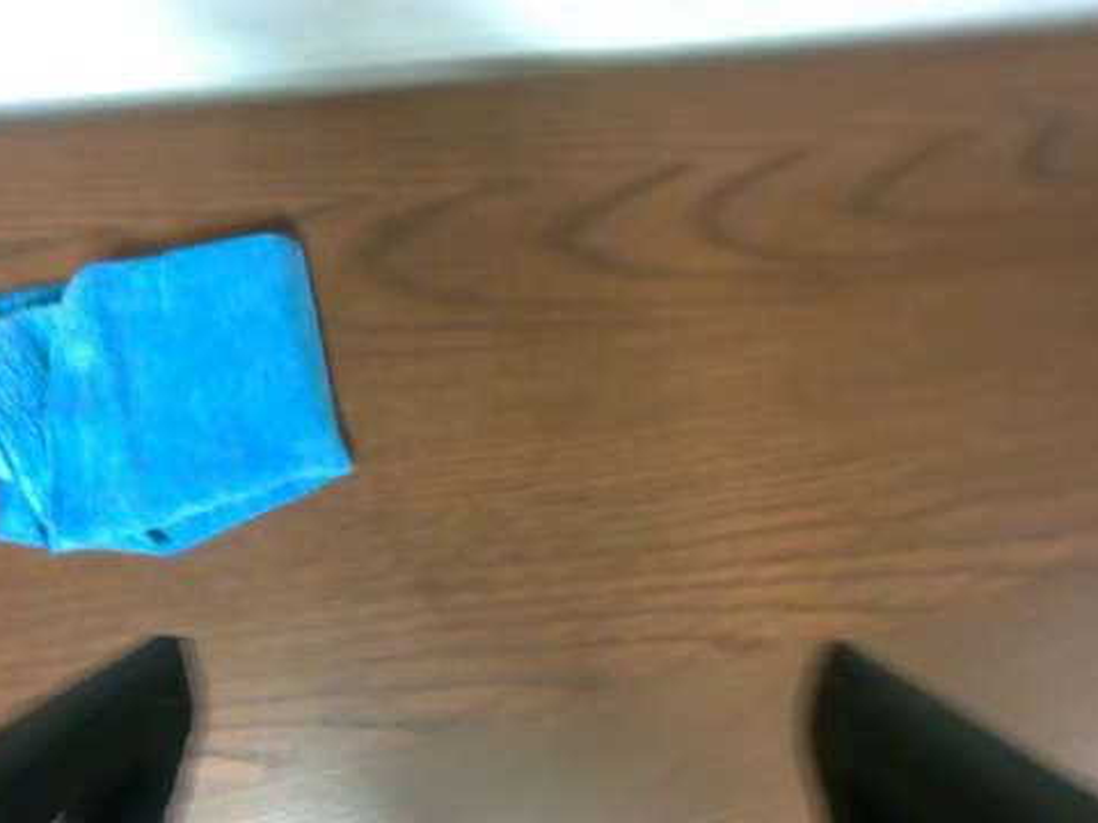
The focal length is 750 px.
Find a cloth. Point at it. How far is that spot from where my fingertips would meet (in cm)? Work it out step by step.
Where the fingertips would meet: pixel (486, 675), depth ≈ 9.5 cm
Cloth: pixel (133, 398), depth ≈ 34.9 cm
Ahead = object depth - fingertip depth = 34.9 - 9.5 = 25.4 cm
Right of the fingertips ≈ -16.9 cm
Down from the fingertips ≈ -4.0 cm
Straight-line distance = √(ahead² + right² + down²) = √(25.4² + (-16.9)² + (-4.0)²) = 30.8 cm
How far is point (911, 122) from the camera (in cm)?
48.1
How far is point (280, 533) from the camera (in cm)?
38.5
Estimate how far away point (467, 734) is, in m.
0.382
